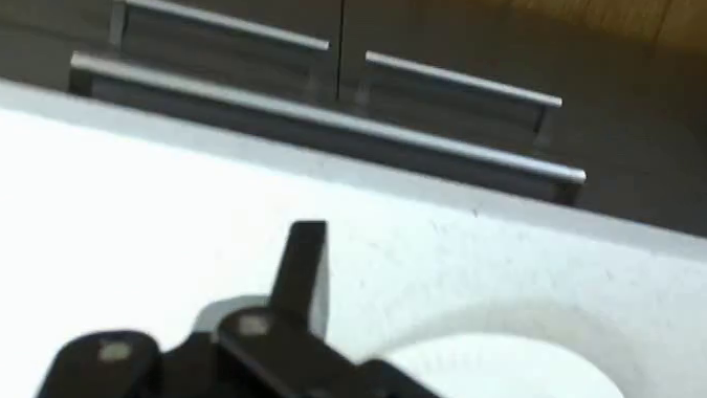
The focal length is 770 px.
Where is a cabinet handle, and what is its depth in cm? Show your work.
Pixel: (91, 64)
Edge pixels: (70, 70), (583, 184)
Apparent span = √((583 - 70)² + (184 - 70)²) = 526 px
Actual span ≈ 31.1 cm
Depth = focal length × actual span / apparent span = 770 × 31.1 / 526 = 45.5 cm
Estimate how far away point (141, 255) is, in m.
0.398
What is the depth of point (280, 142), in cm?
41.7
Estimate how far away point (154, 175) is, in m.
0.378
